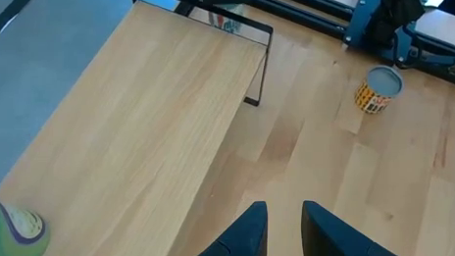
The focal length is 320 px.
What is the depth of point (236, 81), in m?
0.40
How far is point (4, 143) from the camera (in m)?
1.37
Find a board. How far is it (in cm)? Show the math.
Pixel: (132, 127)
Edges: (53, 114), (200, 185)
Size in the image = √((200 − 53)² + (185 − 114)²) = 163 px
Real size ≈ 19.2 cm
Depth = focal length × real size ÷ size in the image = 320 × 19.2 ÷ 163 = 37.7 cm
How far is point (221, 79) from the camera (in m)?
0.40
